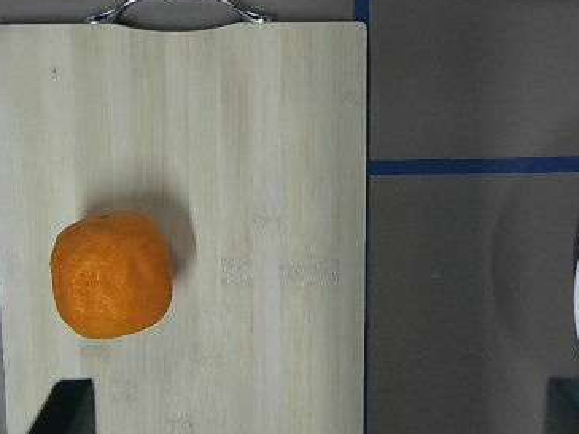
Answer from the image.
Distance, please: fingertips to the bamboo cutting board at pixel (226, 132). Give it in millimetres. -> 320 millimetres
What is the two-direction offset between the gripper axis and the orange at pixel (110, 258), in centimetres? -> left by 9.8 centimetres, then down by 4.2 centimetres
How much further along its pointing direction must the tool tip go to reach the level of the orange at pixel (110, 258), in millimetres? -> 254 millimetres
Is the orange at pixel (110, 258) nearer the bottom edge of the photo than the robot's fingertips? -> no
